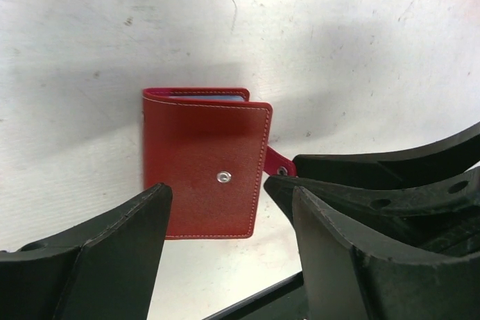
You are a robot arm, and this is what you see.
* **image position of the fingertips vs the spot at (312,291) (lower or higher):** higher
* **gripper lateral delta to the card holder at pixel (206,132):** 1.6cm to the left
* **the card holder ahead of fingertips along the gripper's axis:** 4.5cm
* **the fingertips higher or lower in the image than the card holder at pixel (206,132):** lower
